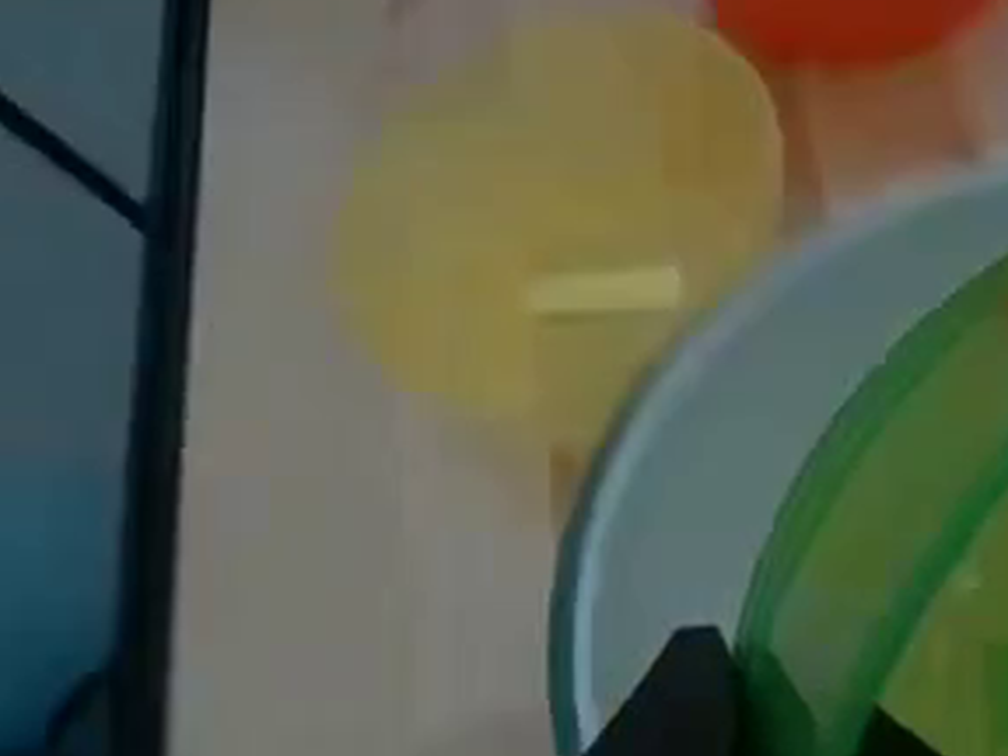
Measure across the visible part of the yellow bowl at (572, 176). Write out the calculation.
Actual size ≈ 14.3 cm
Edge pixels: (401, 383), (710, 36)
Size in the image = √((710 − 401)² + (383 − 36)²) = 465 px
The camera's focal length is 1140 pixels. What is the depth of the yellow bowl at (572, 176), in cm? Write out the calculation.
Distance = focal length × actual size ÷ size in the image = 1140 × 14.3 ÷ 465 = 35.1 cm
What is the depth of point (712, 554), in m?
0.19
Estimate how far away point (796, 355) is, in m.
0.20
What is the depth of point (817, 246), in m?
0.20
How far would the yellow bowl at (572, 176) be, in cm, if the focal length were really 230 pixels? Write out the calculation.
Distance = focal length × actual size ÷ size in the image = 230 × 14.3 ÷ 465 = 7.1 cm
